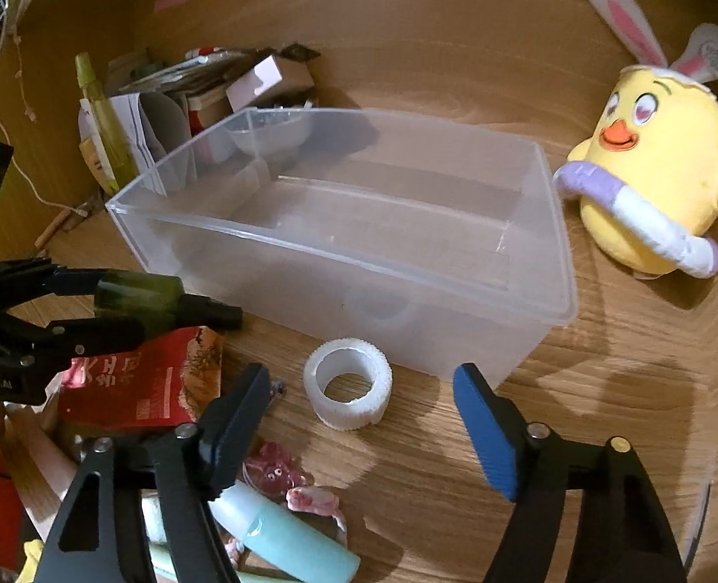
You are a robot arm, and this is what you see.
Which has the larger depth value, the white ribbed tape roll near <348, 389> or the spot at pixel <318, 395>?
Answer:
the white ribbed tape roll near <348, 389>
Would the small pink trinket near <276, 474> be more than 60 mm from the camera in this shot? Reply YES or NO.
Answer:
YES
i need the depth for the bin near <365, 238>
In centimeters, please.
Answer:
22.1 cm
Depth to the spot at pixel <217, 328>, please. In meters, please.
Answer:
0.167 m
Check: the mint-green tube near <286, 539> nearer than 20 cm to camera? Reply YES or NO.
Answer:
YES
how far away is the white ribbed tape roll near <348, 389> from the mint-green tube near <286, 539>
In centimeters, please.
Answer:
8.0 cm
